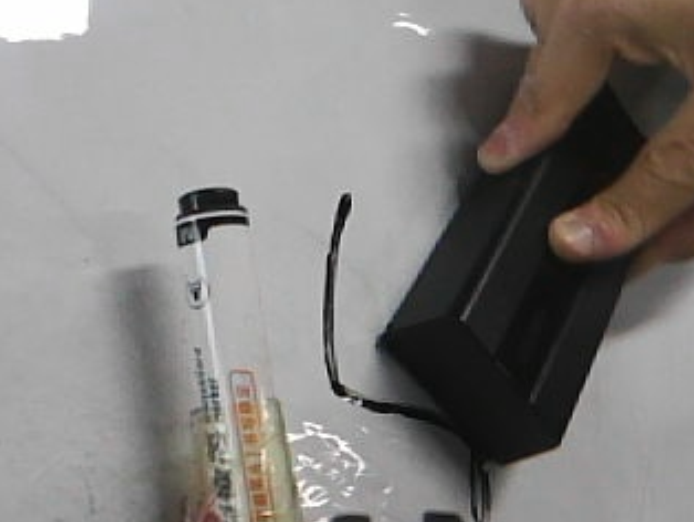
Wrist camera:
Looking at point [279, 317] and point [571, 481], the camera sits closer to point [279, 317].
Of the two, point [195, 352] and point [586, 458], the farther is point [586, 458].
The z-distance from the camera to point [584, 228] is 293 mm.
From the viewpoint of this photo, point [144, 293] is 225 mm away.
